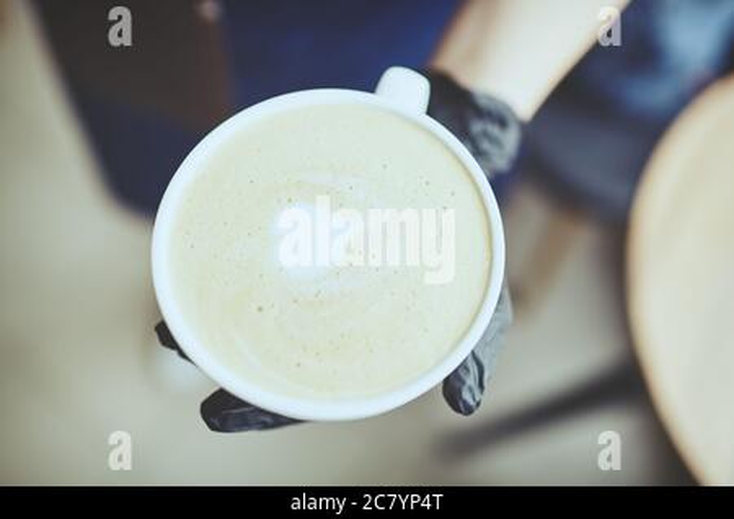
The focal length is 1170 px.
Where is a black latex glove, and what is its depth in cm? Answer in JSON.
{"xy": [478, 368], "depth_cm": 38.5}
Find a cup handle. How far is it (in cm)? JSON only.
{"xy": [405, 88], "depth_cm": 36.4}
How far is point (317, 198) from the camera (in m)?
0.363
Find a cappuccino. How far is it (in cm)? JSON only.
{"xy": [333, 291], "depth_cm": 35.8}
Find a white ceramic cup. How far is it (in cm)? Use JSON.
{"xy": [393, 100], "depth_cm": 36.0}
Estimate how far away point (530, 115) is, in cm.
39.5
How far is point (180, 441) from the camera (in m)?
0.390
